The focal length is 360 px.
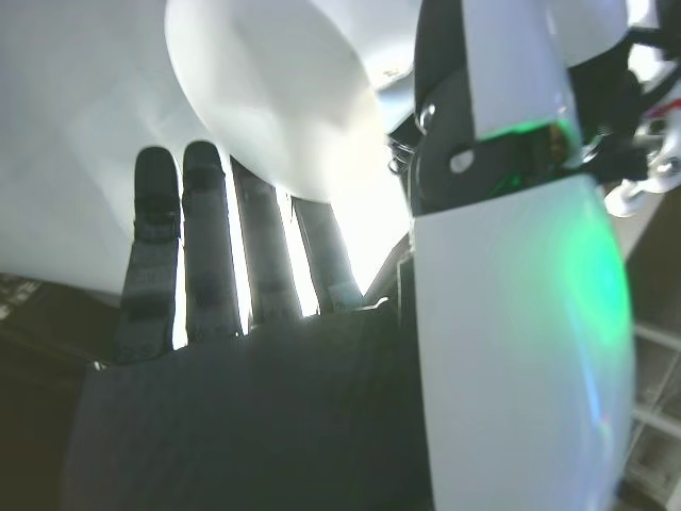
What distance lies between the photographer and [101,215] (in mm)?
374

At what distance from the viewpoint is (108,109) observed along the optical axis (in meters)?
0.337

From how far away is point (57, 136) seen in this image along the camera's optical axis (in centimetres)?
32.2

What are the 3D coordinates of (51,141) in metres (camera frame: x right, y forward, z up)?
(-0.281, 0.321, 0.131)

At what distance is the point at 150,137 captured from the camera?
1.214 feet

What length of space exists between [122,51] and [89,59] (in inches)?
1.17

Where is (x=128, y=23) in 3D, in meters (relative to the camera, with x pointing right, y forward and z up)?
(-0.206, 0.316, 0.237)

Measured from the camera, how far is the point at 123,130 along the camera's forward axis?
13.91 inches

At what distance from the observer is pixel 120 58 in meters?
0.325

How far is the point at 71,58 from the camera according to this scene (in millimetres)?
303

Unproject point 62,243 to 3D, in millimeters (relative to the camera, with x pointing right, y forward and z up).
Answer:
(-302, 361, 39)

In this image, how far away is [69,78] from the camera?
30.9 cm

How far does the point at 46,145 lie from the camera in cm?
31.9
